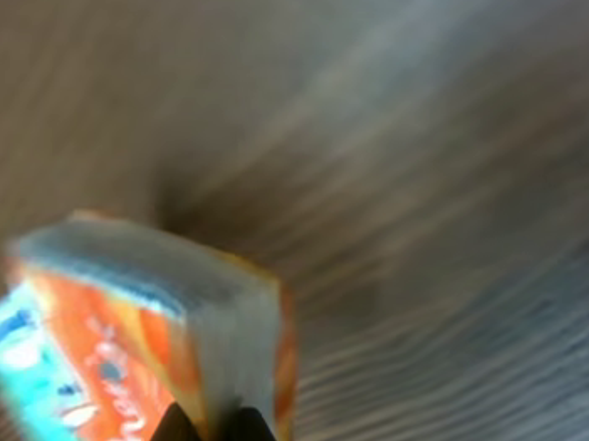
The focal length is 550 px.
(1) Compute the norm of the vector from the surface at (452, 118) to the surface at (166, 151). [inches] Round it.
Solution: 3 inches.
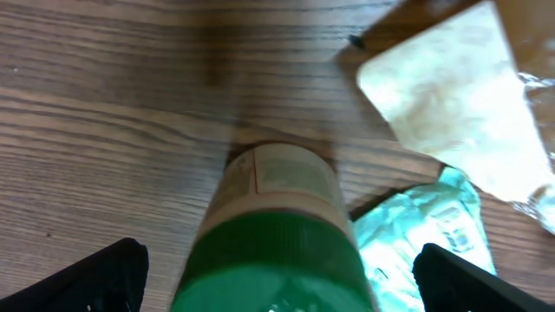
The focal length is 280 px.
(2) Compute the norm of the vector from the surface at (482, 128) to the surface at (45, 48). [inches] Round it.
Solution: 7 inches.
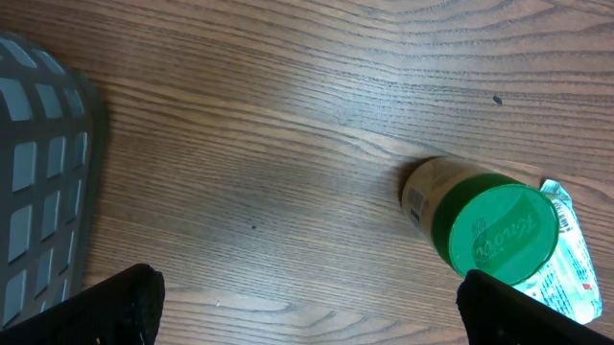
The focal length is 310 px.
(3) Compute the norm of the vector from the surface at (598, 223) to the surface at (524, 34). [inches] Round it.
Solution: 7 inches.
